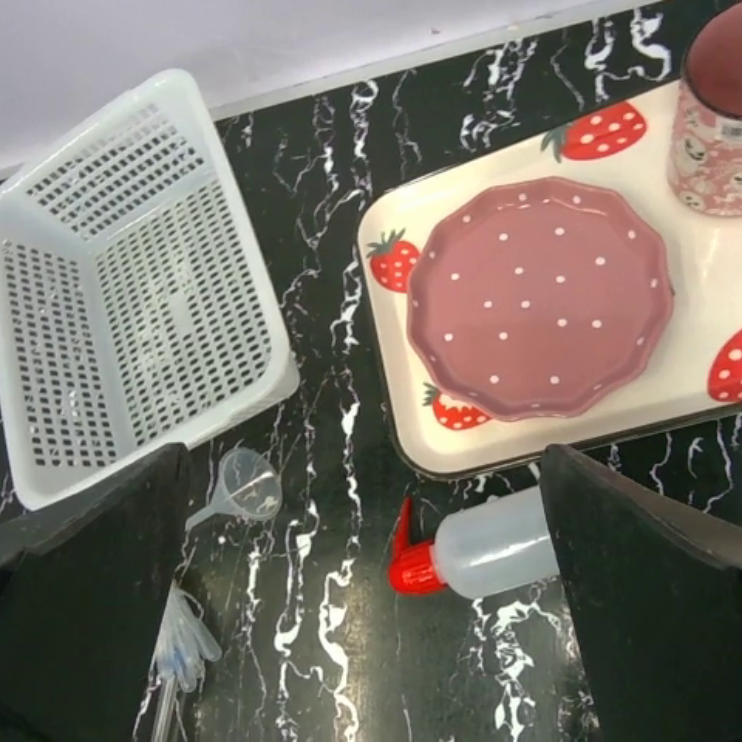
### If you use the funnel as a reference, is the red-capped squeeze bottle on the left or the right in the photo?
right

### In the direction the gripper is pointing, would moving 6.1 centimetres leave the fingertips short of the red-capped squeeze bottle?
yes

